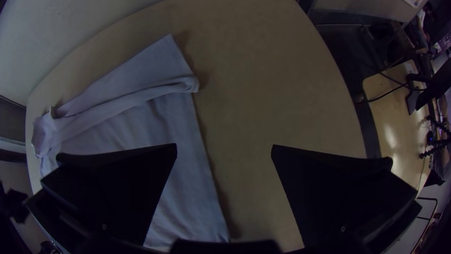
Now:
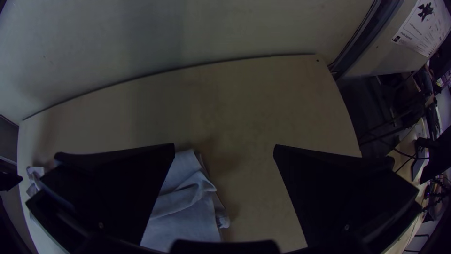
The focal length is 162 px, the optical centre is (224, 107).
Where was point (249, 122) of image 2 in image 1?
[214, 18]
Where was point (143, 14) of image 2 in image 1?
out of view
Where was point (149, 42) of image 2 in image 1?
out of view
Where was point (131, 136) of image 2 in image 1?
[128, 46]
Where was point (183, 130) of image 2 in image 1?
[166, 30]
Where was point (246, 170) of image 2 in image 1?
[213, 46]
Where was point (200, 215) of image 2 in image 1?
[176, 84]
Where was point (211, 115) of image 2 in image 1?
[186, 19]
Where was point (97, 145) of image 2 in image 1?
[101, 62]
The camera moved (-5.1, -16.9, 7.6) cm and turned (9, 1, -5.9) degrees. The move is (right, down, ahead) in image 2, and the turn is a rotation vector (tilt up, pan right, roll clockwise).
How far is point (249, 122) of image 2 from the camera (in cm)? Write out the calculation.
In image 1: (214, 18)
Lens distortion: too large to triangulate
Estimated depth ≈ 26.6 cm
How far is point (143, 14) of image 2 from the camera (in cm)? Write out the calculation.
In image 1: out of view, so can't triangulate
Estimated depth ≈ 19.5 cm
